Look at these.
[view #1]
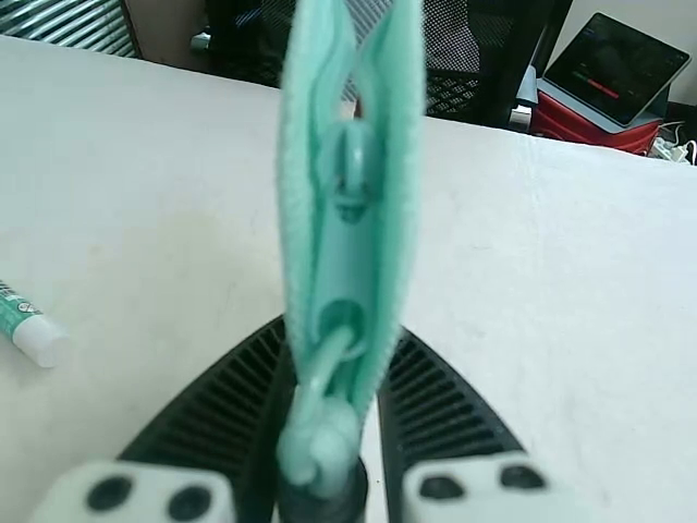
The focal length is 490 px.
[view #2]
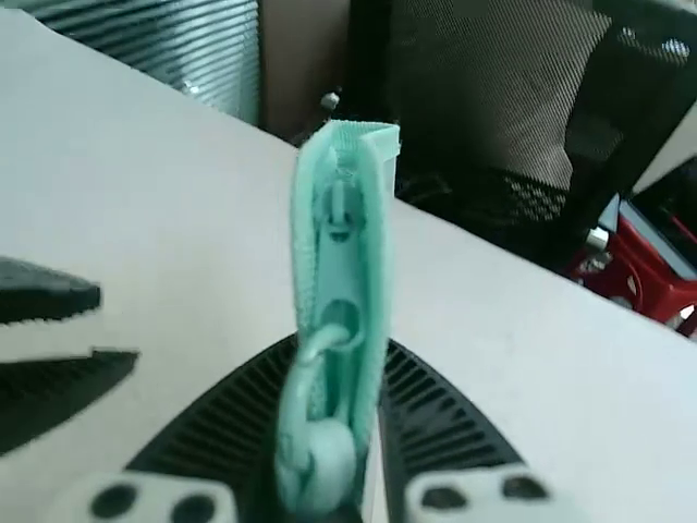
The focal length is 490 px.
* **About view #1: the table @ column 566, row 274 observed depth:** 34.6 cm
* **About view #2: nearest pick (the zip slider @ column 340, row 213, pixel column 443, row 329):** The zip slider @ column 340, row 213
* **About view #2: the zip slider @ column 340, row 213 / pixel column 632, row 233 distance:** 139.2 cm
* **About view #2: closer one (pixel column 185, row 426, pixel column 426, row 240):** Pixel column 185, row 426
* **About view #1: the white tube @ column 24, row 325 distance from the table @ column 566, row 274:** 33.0 cm
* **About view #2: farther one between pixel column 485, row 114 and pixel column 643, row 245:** Pixel column 643, row 245
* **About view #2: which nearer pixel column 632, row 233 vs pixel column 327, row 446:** Pixel column 327, row 446
